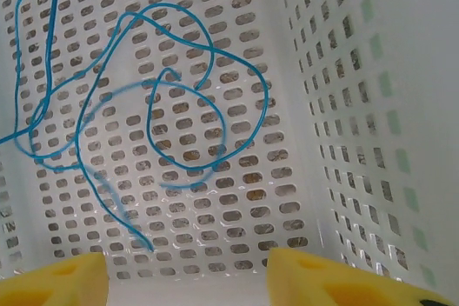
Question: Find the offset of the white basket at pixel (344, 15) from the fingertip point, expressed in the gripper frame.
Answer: 0.048 meters right, 0.062 meters up and 0.039 meters forward

